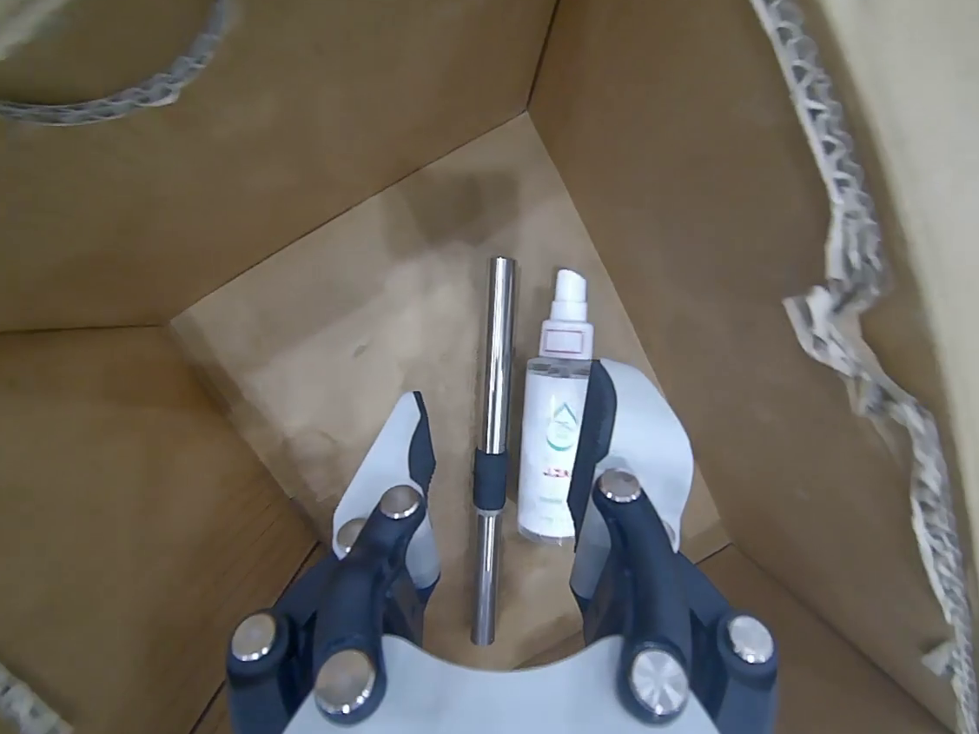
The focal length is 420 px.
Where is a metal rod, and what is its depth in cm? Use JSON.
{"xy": [498, 335], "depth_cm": 21.9}
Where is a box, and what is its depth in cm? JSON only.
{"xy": [717, 221], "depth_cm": 12.5}
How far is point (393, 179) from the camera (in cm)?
20.9
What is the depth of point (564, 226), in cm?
22.8
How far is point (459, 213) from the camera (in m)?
0.22
